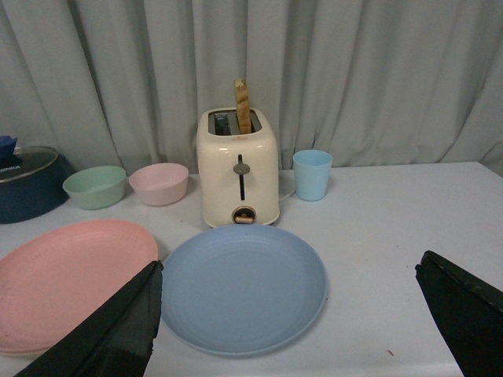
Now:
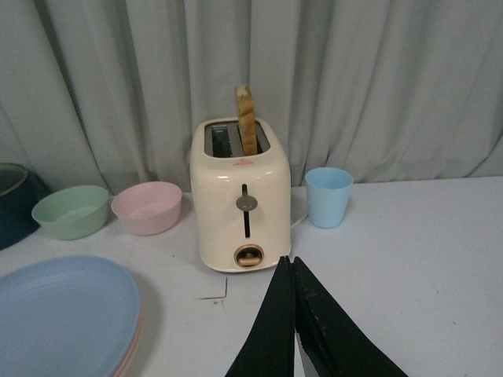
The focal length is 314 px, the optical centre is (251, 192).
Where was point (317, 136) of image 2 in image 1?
[304, 124]
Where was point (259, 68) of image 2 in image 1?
[254, 65]
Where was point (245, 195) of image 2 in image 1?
[240, 163]
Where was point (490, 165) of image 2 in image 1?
[456, 151]
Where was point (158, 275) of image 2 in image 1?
[169, 234]
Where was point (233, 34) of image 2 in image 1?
[233, 37]
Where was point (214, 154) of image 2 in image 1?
[216, 133]
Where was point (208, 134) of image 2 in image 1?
[211, 120]
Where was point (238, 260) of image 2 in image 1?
[235, 219]
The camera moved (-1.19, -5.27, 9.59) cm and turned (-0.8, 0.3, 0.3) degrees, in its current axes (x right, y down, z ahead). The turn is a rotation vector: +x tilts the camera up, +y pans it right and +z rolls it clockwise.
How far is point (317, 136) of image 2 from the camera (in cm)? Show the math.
In image 1: (304, 124)
Lens distortion: small
Corrected for the turn = (304, 124) rotated by (0.8, -0.3, -0.3) degrees = (302, 119)
Parallax in y = 119 - 136 = -17 px
Pixels from centre = 119 - 192 = -73 px
Depth = (focal length · move down - pixels from centre · move ahead) / parallax = (314 · (-5.27) - (-73) · 9.59) / (-17) = (-1654.78 - (-700.07)) / (-17) = -954.71 / (-17) = 56.2 cm
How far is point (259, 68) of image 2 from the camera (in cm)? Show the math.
In image 1: (254, 65)
Lens distortion: small
Corrected for the turn = (254, 65) rotated by (0.8, -0.3, -0.3) degrees = (252, 60)
Parallax in y = 60 - 68 = -8 px, too small to triangulate
Depth by eye ≈ 48.2 cm
